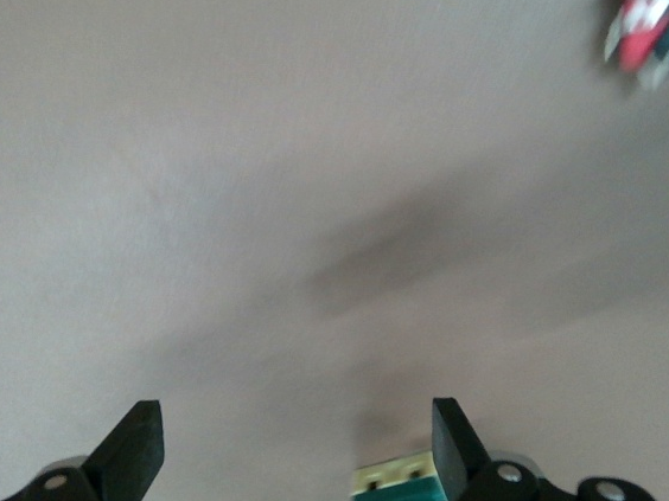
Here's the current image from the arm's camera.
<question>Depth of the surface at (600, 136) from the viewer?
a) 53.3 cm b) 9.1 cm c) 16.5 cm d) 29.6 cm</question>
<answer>c</answer>
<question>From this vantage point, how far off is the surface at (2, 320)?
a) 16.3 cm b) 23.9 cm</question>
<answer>b</answer>
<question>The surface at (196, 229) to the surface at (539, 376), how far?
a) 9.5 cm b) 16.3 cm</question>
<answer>b</answer>
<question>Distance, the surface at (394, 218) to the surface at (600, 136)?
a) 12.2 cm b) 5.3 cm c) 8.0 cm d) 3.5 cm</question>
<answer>c</answer>
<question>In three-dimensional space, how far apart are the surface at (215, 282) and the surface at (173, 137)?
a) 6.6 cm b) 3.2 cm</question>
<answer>a</answer>
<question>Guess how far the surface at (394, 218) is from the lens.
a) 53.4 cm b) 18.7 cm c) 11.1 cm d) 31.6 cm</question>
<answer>b</answer>
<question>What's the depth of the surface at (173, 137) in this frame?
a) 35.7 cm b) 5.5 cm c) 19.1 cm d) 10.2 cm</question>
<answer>c</answer>
